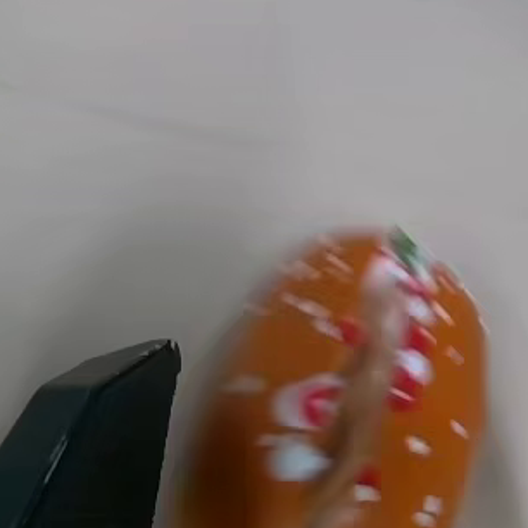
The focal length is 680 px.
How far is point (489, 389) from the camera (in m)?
0.14
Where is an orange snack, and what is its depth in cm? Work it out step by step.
Pixel: (344, 421)
Edge pixels: (210, 400), (462, 484)
Span in the image = sqrt((462 - 210)^2 + (484 - 400)^2) = 266 px
Physical span: about 4.6 cm
Depth = focal length * physical span / span in the image = 680 * 4.6 / 266 = 11.8 cm
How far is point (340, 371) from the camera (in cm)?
11.5
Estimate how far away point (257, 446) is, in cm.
10.8
